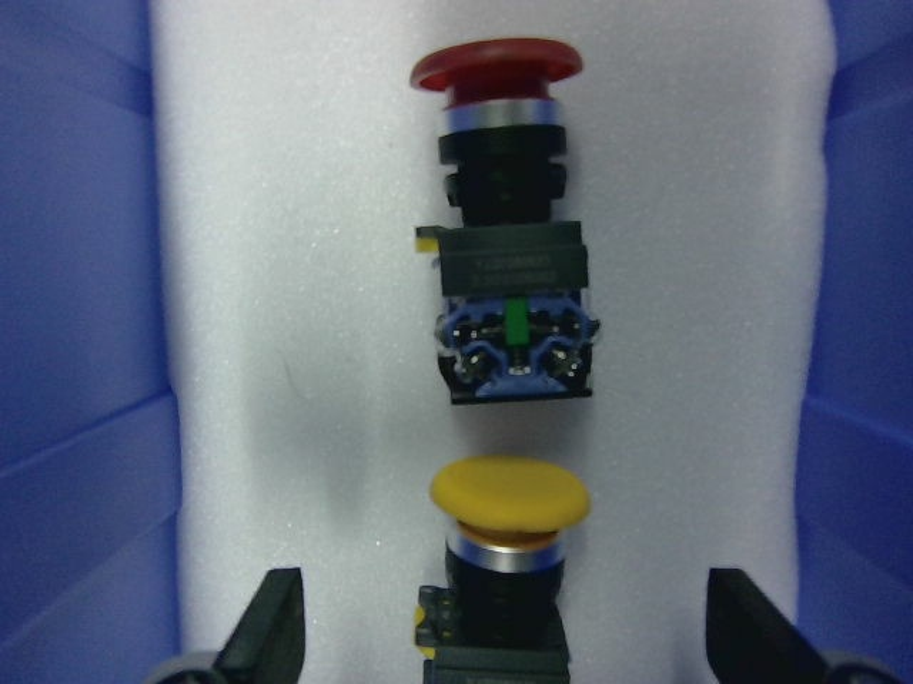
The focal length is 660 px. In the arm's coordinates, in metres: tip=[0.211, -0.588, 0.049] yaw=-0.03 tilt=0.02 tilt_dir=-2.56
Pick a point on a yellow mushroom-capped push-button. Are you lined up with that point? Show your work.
Yellow mushroom-capped push-button: pixel (509, 522)
Going straight down, the gripper lands at: (511, 580)
Gap right in the picture ≈ -0.001 m
Gap up in the picture ≈ 0.017 m
Picture right, in the arm's axes = (cos(yaw), sin(yaw)) = (cos(-0.03), sin(-0.03)) = (1.000, -0.030)
Picture up, in the arm's axes = (-sin(yaw), cos(yaw)) = (0.030, 1.000)
Move = gap right * picture right + gap up * picture up = -0.001 * (1.000, -0.030) + 0.017 * (0.030, 1.000) = (0.000, 0.017) m
Target = tip + move = (0.211, -0.588) + (0.000, 0.017) = (0.211, -0.571) m
Distance to move = sqrt(0.000^2 + 0.017^2) = 0.017 m
Lined up (within 0.02 m)? 0.017 < 0.02, so yes
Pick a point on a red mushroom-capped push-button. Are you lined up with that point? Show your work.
Red mushroom-capped push-button: pixel (501, 230)
Going straight down, the gripper lands at: (511, 580)
Gap right in the picture ≈ -0.003 m
Gap up in the picture ≈ 0.084 m
Picture right, in the arm's axes = (cos(yaw), sin(yaw)) = (cos(-0.03), sin(-0.03)) = (1.000, -0.030)
Picture up, in the arm's axes = (-sin(yaw), cos(yaw)) = (0.030, 1.000)
Move = gap right * picture right + gap up * picture up = -0.003 * (1.000, -0.030) + 0.084 * (0.030, 1.000) = (0.000, 0.084) m
Target = tip + move = (0.211, -0.588) + (0.000, 0.084) = (0.211, -0.504) m
Distance to move = sqrt(0.000^2 + 0.084^2) = 0.084 m
Lined up (within 0.02 m)? 0.084 >= 0.02, so no
